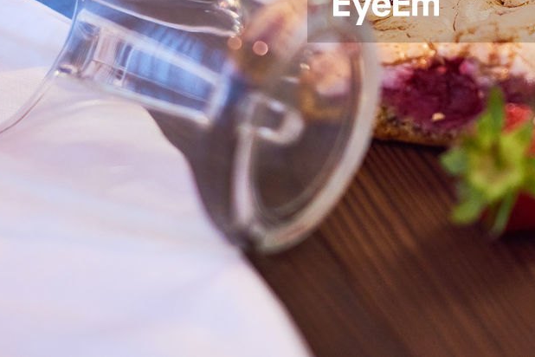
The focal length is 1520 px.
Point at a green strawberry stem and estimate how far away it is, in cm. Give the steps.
Location: (498, 170)
Opposite edges: (494, 236), (499, 89)
Size in the image = sqrt((499 - 494)^2 + (236 - 89)^2) = 147 px
Actual size ≈ 2.9 cm
Depth = focal length * actual size / size in the image = 1520 * 2.9 / 147 = 30.0 cm
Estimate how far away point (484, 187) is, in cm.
29.8
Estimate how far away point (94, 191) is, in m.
0.331
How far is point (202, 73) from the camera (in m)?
0.316
